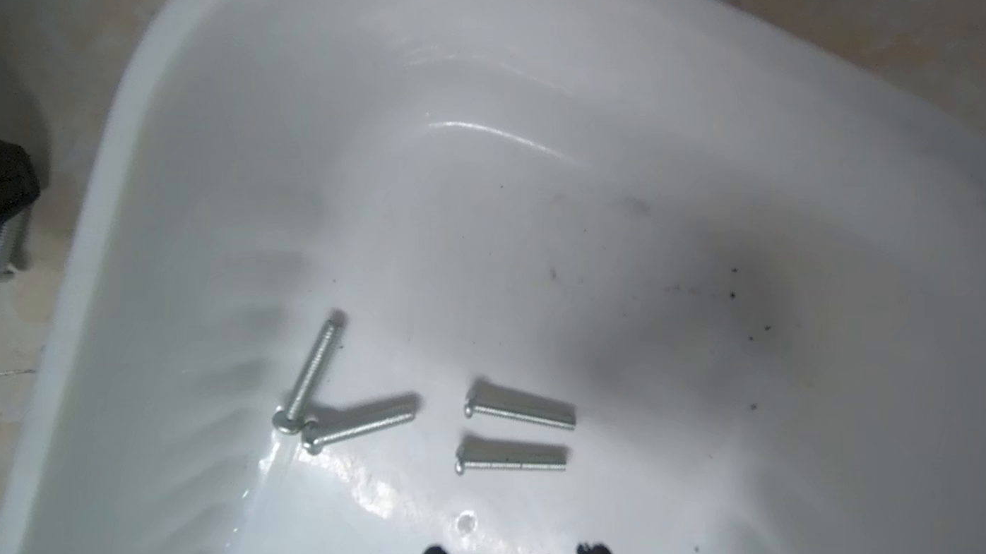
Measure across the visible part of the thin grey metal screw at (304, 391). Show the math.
Physical size: about 3.8 cm
Edge pixels: (283, 432), (343, 320)
Size in the image = sqrt((343 - 283)^2 + (432 - 320)^2) = 127 px
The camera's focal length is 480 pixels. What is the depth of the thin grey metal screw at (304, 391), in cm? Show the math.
Distance = focal length * physical size / size in the image = 480 * 3.8 / 127 = 14.4 cm
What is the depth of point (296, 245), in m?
0.135
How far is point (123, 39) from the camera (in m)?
0.139
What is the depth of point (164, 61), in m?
0.074
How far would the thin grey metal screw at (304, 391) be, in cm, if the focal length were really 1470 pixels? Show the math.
Distance = focal length * physical size / size in the image = 1470 * 3.8 / 127 = 44.0 cm
